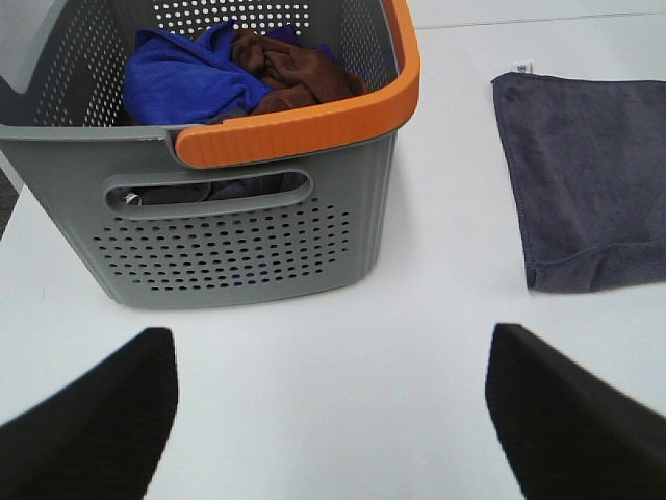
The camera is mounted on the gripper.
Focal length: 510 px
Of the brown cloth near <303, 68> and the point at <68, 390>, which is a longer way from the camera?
the brown cloth near <303, 68>
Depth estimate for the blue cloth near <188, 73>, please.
0.466 meters
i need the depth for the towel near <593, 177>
0.509 meters
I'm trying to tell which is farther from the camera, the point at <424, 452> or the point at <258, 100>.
the point at <258, 100>
